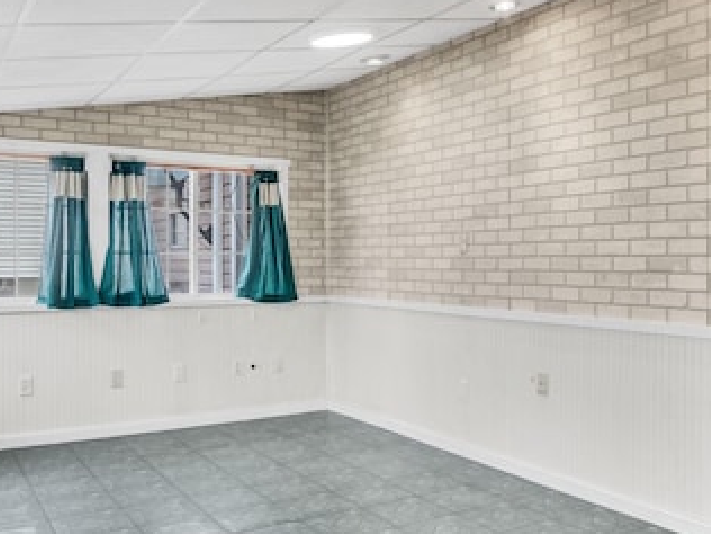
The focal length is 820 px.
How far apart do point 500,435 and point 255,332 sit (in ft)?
8.34

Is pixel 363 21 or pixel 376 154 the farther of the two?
pixel 376 154

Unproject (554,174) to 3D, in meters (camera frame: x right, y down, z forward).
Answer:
(1.15, -0.53, 4.60)

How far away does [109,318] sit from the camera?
6.32 metres

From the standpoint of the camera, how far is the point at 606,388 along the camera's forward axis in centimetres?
423

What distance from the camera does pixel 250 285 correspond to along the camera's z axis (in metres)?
6.85

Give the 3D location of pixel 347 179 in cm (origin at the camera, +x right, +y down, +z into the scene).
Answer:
(-5, -74, 695)

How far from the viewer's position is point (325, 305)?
719 centimetres

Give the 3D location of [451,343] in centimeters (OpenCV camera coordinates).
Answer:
(66, 53, 558)

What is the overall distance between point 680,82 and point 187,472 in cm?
365

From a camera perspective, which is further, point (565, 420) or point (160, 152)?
point (160, 152)

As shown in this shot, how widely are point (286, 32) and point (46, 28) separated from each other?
4.29 feet

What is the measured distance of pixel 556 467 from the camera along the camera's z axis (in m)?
4.58

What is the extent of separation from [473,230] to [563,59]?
51.3 inches

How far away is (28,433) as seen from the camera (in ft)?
19.8

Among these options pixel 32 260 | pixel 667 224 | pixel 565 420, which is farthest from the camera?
pixel 32 260

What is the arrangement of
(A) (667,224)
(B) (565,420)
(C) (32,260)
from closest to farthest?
(A) (667,224), (B) (565,420), (C) (32,260)

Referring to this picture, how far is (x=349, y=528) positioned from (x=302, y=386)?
10.1 feet

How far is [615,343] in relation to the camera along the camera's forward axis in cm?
417

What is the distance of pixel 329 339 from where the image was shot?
23.4ft

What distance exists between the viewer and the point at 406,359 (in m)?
6.11

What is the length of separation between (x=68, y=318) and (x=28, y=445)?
917 mm

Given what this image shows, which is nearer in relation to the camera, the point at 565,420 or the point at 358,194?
the point at 565,420
